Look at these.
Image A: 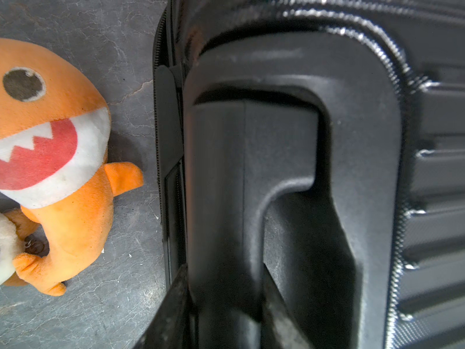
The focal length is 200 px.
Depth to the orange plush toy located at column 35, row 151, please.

The camera is 0.132 meters from the orange plush toy located at column 35, row 151.

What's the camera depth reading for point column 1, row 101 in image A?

The camera is 0.119 meters from point column 1, row 101 in image A.

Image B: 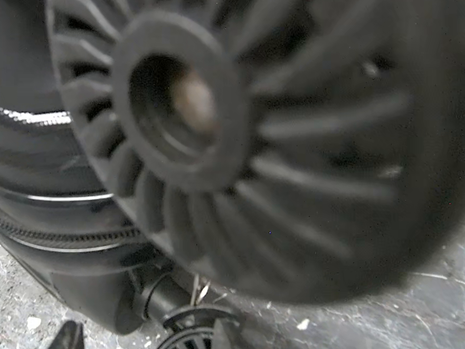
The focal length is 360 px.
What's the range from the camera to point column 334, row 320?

Close to 0.203 meters.

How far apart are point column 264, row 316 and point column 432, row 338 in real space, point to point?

Around 0.077 meters, point to point.

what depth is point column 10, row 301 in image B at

Depth: 0.194 meters.

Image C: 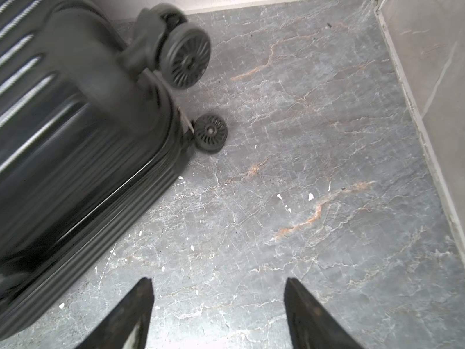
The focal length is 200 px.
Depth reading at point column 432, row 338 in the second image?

The depth is 0.202 meters.

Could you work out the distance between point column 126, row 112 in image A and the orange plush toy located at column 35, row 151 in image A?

Around 0.105 meters.

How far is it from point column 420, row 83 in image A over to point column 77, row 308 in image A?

Roughly 0.345 meters.

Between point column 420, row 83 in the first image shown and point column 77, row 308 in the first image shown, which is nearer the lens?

Going with point column 420, row 83 in the first image shown.

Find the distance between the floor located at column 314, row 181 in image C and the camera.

About 0.316 meters from the camera.

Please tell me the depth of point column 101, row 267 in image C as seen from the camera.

0.285 meters, roughly.

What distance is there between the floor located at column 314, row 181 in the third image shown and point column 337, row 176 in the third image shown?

Just about 0.038 meters.

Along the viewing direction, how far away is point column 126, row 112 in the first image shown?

0.222 meters or so.

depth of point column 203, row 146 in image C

0.314 meters or so.

